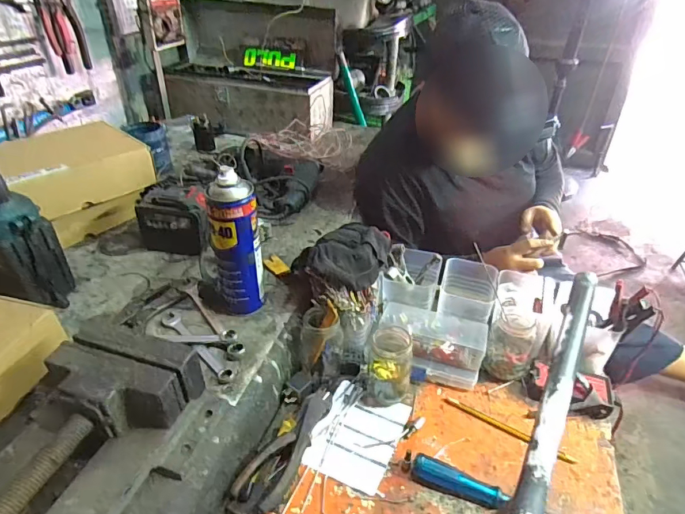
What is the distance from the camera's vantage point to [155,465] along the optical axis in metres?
0.47

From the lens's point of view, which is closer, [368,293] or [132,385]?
[132,385]

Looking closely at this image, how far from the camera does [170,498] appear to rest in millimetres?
459

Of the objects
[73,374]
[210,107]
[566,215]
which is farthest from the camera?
[566,215]

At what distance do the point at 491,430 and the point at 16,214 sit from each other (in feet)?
2.29

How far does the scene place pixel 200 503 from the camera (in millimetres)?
475

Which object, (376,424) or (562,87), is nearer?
(376,424)

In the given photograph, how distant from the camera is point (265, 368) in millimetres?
609

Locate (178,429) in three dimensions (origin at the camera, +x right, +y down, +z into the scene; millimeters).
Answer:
(-181, 190, 496)

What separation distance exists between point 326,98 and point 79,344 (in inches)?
37.82

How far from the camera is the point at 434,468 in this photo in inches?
21.41

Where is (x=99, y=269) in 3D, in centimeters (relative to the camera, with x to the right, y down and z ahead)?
(-41.0, 2.1, 75.8)

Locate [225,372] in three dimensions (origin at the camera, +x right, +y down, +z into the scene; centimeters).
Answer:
(-15.3, 15.1, 58.7)

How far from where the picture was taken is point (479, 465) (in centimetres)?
57.3

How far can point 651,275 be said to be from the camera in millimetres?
1708

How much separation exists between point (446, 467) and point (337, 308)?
0.24m

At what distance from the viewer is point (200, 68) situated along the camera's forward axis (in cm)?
137.0

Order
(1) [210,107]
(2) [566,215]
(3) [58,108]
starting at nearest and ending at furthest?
(3) [58,108] → (1) [210,107] → (2) [566,215]

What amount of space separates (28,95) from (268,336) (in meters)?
0.75

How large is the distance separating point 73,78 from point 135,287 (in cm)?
58.9

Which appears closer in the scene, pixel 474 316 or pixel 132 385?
pixel 132 385

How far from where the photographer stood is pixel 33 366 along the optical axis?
551 millimetres

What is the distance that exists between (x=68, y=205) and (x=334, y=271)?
0.48 metres
